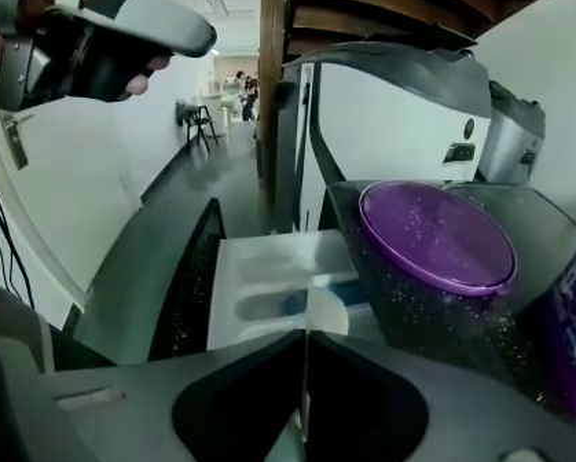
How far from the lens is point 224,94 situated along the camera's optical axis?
357.4cm

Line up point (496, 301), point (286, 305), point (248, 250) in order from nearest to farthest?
1. point (496, 301)
2. point (286, 305)
3. point (248, 250)

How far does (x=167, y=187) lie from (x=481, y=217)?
2499 mm

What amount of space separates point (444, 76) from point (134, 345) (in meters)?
1.550

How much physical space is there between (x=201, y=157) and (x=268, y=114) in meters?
1.769

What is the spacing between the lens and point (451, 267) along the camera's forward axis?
0.125m

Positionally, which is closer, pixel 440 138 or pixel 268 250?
pixel 268 250

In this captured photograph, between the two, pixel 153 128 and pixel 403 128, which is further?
pixel 153 128

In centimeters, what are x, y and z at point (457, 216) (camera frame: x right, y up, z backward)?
(17.5, 1.5, -17.6)

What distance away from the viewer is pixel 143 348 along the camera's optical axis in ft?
2.910

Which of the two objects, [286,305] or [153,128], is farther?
[153,128]

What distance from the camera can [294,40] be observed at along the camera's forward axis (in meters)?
1.138

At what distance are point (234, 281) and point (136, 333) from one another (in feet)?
3.854

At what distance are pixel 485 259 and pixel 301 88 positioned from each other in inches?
23.94

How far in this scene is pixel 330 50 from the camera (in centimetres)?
41.8

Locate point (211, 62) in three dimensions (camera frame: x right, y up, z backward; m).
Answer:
(-1.495, 3.098, -3.156)

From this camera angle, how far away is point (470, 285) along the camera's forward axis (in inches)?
4.38

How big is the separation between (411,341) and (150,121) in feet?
9.007

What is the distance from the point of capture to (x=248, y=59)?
128.52 inches

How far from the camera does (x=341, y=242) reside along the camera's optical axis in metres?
0.232

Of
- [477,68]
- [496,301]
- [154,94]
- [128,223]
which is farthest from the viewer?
[154,94]

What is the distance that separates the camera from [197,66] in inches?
114.24

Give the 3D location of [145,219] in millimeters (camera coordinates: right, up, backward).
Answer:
(-1261, 99, -1670)
